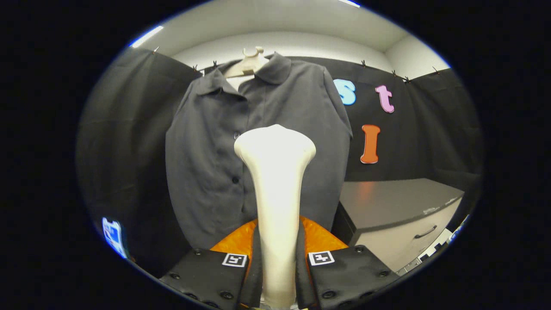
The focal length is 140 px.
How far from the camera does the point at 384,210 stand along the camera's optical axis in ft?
0.816

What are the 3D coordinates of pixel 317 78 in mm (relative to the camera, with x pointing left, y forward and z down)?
(-90, 275, -227)

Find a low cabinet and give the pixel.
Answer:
(400,206)

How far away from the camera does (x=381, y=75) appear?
0.803m

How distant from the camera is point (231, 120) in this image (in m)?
0.271

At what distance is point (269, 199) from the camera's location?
12.0 cm

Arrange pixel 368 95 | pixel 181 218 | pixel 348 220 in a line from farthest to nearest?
1. pixel 368 95
2. pixel 181 218
3. pixel 348 220

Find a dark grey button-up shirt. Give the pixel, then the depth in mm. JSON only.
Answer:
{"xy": [215, 142], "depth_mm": 276}

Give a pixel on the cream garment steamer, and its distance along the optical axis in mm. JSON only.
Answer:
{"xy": [275, 189], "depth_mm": 122}

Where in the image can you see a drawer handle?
[431,230]

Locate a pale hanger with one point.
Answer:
[249, 62]

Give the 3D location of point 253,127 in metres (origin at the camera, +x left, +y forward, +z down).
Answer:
(0.052, 0.270, -0.075)

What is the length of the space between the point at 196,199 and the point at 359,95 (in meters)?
1.224

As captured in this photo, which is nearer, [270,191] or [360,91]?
[270,191]

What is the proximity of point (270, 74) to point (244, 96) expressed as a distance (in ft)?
0.279

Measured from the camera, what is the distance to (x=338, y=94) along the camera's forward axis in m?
0.272

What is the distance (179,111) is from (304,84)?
33.8 centimetres

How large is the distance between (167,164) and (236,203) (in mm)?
231

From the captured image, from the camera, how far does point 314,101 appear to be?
272 mm

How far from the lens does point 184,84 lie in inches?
33.44

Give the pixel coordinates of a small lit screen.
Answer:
(112, 234)

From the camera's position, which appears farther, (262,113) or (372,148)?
(372,148)

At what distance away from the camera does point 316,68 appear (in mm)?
279
